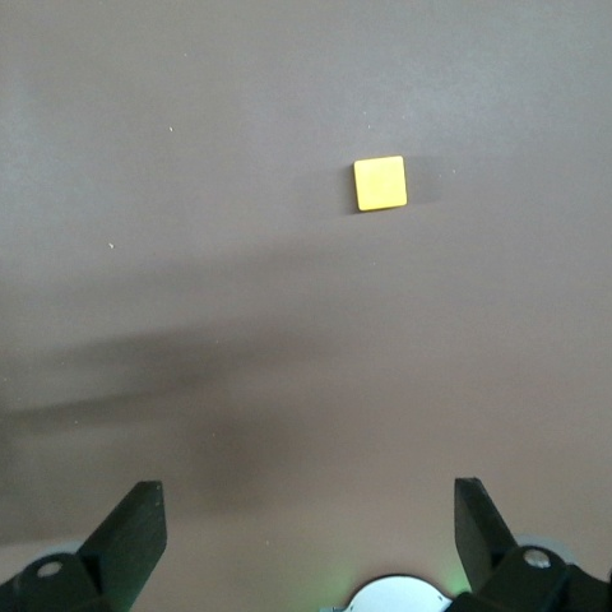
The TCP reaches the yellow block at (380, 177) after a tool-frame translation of 0.054 m right, 0.153 m up and 0.364 m forward.
